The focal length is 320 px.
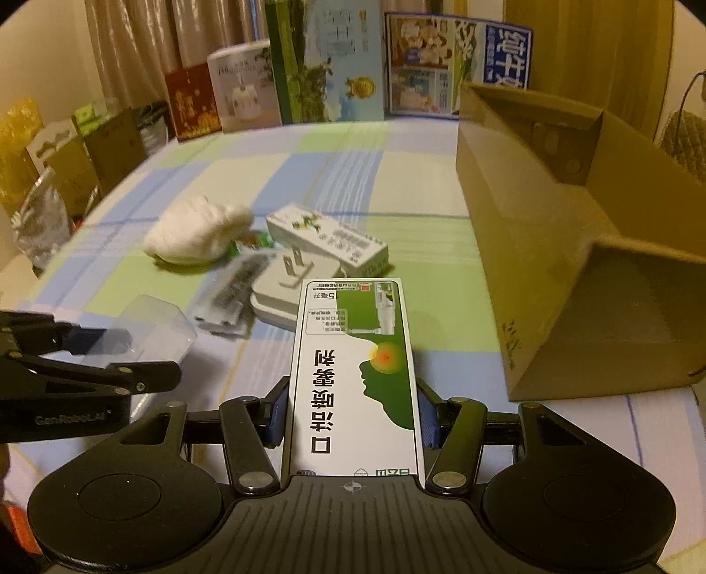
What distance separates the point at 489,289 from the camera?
260 mm

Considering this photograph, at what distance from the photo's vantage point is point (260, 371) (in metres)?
0.23

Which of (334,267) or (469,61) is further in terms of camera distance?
(469,61)

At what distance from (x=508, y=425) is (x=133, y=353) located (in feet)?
0.64

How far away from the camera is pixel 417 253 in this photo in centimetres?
30.2

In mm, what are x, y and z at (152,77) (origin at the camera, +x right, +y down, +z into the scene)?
(-1056, -1206, 1193)

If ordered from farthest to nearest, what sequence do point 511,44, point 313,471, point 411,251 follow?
point 511,44, point 411,251, point 313,471

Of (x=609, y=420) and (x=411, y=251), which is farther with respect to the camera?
(x=411, y=251)

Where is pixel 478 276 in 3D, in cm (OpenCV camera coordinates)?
(11.1, -2.6, 27.7)

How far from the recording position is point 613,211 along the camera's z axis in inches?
12.49

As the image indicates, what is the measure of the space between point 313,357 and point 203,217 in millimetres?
227

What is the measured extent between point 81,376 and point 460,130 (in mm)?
428

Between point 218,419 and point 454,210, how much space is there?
0.33 metres

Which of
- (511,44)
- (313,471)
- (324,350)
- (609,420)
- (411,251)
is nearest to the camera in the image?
(313,471)

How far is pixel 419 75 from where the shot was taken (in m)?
0.51

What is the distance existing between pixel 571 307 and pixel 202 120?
0.73m

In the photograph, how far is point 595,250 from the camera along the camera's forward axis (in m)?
0.10

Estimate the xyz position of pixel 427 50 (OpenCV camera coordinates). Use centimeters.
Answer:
(14.0, -47.2, 47.0)

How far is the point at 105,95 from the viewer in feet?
3.94

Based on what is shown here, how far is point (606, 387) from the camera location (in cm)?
17.1

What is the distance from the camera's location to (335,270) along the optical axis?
0.25 m

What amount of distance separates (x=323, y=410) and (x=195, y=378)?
149 millimetres

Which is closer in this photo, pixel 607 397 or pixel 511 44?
pixel 607 397
